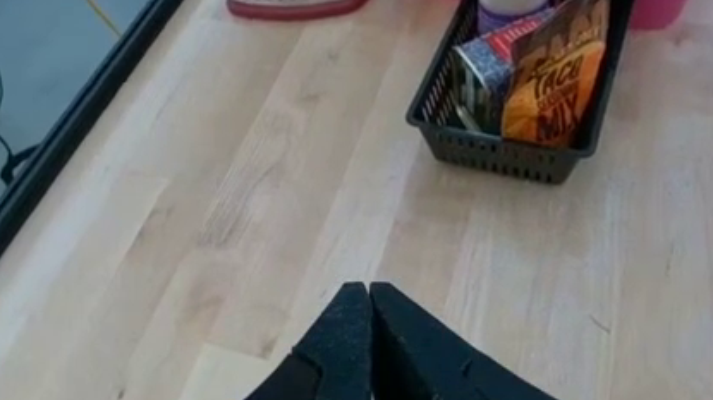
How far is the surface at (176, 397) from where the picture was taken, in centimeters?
That's 33.2 cm.
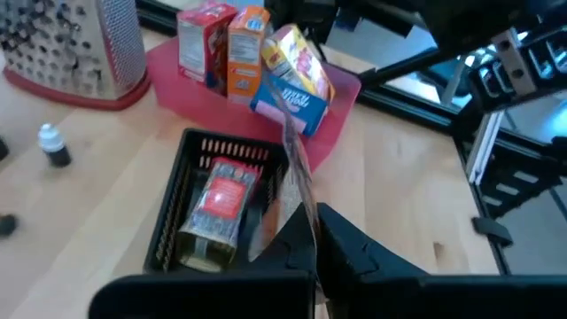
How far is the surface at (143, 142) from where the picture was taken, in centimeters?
That's 33.6 cm.
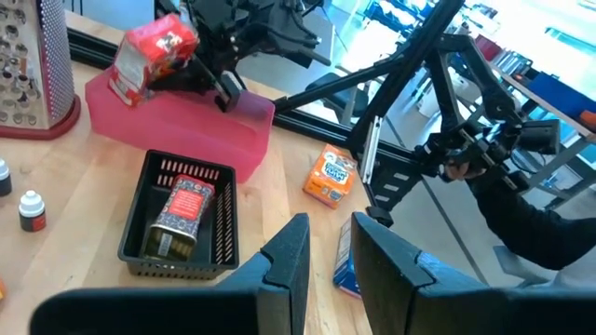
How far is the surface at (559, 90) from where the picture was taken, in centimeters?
That's 289.2 cm.
